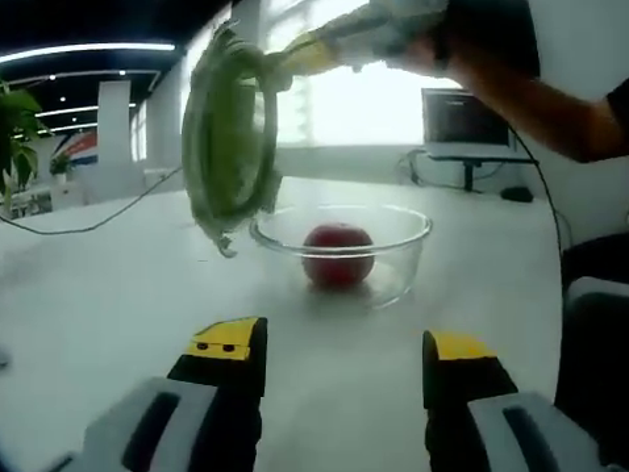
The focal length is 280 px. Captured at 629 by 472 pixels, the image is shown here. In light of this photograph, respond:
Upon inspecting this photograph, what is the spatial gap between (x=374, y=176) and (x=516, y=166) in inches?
32.84

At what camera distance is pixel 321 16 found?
1.59 m

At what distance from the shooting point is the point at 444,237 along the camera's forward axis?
0.40 m

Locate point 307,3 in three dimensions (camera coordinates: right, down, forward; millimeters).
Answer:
(-126, -1842, 1653)

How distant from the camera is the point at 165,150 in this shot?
14.903 feet

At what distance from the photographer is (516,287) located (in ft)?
0.74

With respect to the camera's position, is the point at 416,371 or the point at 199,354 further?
the point at 416,371

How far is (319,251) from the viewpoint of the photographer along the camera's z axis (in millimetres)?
190

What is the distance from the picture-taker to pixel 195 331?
7.95 inches

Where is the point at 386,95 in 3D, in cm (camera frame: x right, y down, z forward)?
(39.7, -80.2, 140.5)

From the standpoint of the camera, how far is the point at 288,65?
231 millimetres

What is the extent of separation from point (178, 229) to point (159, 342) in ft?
1.17

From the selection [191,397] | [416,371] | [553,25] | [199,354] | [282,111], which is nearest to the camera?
[191,397]

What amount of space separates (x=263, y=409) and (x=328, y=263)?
0.14 meters

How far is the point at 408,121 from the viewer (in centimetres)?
134.7

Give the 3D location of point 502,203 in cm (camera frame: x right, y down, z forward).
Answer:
(50.0, -7.9, 62.0)

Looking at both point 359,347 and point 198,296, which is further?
point 198,296

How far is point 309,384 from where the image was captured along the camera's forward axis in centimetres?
15.2

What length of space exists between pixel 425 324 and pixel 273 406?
13.2cm

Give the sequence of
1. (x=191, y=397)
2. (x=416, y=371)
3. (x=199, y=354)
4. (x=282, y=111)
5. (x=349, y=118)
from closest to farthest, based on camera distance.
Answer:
1. (x=191, y=397)
2. (x=199, y=354)
3. (x=416, y=371)
4. (x=349, y=118)
5. (x=282, y=111)

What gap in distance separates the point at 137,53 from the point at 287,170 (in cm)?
404.3

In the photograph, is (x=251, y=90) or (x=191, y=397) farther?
(x=251, y=90)

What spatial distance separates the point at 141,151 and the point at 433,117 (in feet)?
21.67
